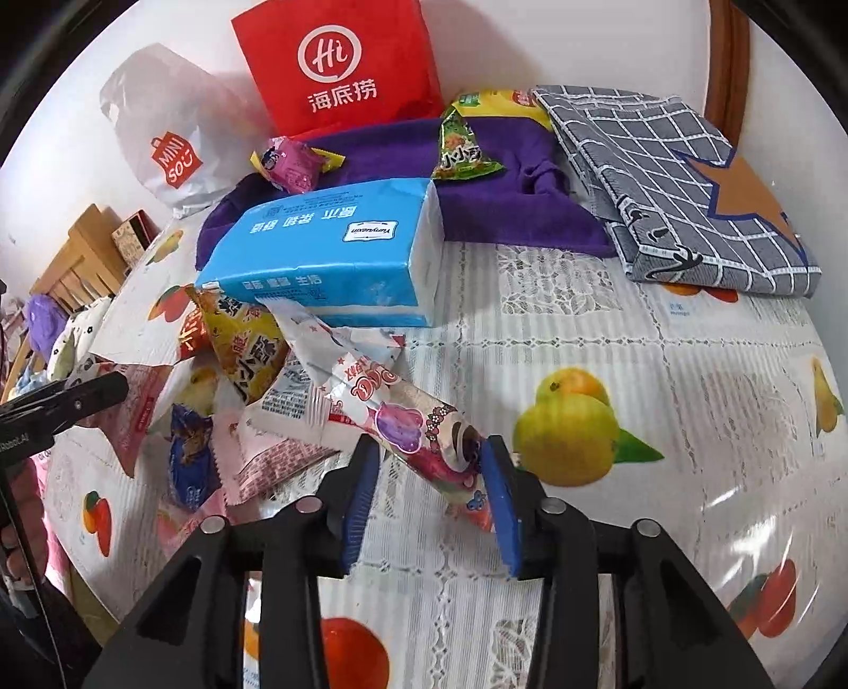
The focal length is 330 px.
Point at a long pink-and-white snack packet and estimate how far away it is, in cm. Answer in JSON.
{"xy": [392, 414], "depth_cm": 11.5}
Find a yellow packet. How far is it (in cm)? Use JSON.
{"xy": [248, 345], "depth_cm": 16.4}
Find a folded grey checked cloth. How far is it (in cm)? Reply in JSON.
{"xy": [673, 179], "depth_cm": 21.5}
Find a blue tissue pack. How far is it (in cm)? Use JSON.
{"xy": [329, 254], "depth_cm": 15.4}
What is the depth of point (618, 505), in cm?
12.0
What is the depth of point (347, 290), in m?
0.16
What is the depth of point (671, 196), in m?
0.20
